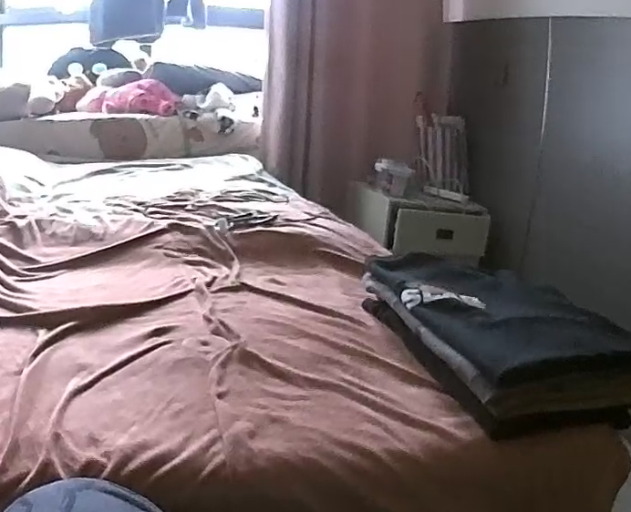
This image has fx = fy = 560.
the white nightstand @ (427, 220) / the spot at (212, 436) distance:
1152 mm
the white nightstand @ (427, 220) distance to camera:
1456 mm
distance camera to the spot at (523, 511):
448 mm
the spot at (259, 238) distance from viewpoint:
808 mm
